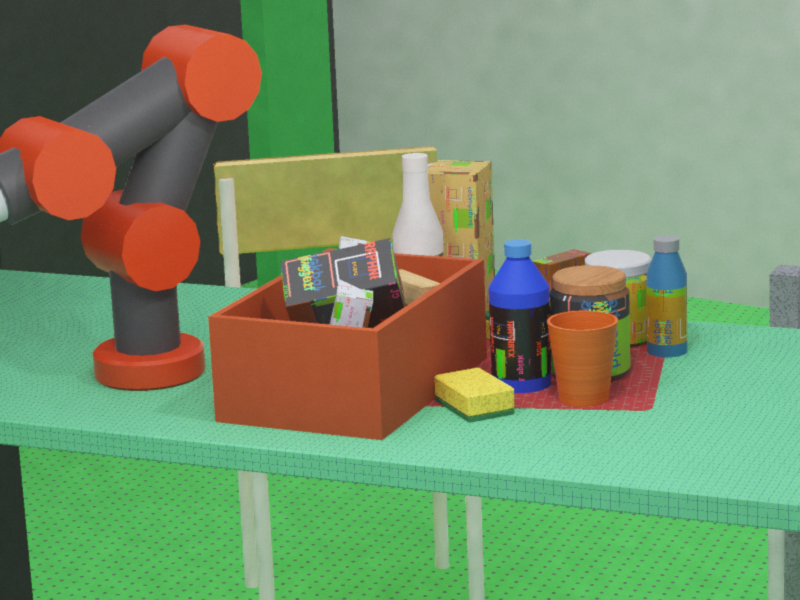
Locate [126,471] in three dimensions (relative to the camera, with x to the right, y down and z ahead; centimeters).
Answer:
(-62.1, 38.9, 495.1)

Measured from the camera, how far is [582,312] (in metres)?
2.41

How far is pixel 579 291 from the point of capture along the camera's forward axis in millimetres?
2421

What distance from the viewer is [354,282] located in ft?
7.76

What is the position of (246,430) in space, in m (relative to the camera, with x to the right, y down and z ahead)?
(-0.165, 0.141, 2.349)

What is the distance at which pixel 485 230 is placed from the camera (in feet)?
8.78

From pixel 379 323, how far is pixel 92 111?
1.298ft

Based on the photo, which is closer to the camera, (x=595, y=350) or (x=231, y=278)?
(x=595, y=350)

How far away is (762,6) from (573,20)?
0.59 meters

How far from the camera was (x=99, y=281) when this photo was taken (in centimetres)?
297.0

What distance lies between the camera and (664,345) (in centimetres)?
253.2

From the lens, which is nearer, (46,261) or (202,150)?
(202,150)

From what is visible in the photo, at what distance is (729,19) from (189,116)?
11.811ft

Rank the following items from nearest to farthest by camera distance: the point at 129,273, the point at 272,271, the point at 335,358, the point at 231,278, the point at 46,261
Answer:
the point at 335,358
the point at 129,273
the point at 231,278
the point at 272,271
the point at 46,261

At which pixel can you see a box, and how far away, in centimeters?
(350, 267), 237.9 centimeters

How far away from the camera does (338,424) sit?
2.31 meters

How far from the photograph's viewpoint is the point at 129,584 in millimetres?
4322

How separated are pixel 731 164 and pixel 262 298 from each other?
3.69m
